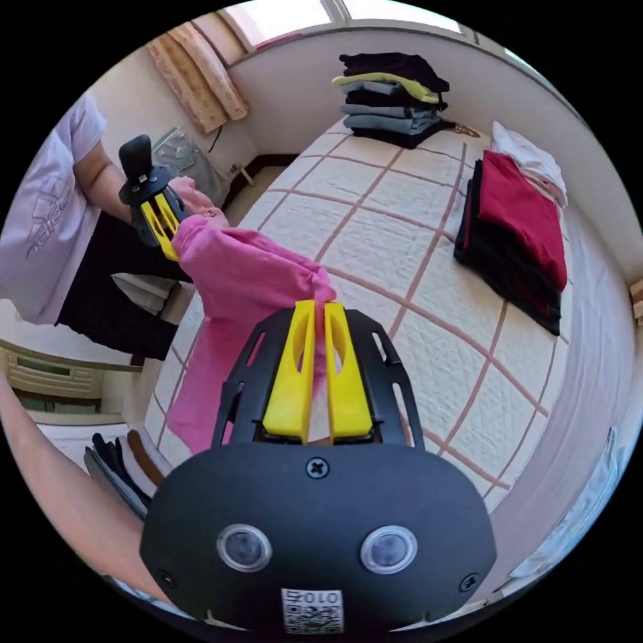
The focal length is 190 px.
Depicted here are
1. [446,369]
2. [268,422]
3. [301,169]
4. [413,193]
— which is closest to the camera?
[268,422]

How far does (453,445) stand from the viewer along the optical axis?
234mm

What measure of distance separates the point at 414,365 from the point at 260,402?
0.883ft

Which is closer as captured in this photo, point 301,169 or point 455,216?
point 455,216

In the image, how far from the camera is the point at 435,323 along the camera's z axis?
0.28 metres

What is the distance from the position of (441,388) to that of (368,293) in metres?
0.20

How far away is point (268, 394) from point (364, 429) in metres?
0.04

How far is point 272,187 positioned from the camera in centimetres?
42.0

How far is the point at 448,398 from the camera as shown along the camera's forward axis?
0.25m

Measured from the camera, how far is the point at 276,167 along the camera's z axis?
4.379 feet

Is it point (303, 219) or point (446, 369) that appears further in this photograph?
point (303, 219)

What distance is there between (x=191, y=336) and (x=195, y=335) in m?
0.01

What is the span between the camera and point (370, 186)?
13.99 inches

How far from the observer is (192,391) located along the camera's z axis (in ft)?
1.06

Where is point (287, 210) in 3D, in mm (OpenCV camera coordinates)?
(-83, -276, 384)

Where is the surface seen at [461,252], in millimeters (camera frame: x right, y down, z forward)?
(251, -139, 268)

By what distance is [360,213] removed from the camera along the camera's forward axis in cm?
34.6

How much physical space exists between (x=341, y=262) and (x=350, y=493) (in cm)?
33.7

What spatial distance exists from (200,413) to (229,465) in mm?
385

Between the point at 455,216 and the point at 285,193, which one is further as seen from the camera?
the point at 285,193

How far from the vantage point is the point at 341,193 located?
36.5 centimetres

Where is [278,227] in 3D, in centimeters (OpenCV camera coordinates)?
(-9.8, -22.7, 37.8)

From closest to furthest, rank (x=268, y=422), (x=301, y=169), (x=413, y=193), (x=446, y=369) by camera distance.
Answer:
(x=268, y=422) → (x=446, y=369) → (x=413, y=193) → (x=301, y=169)
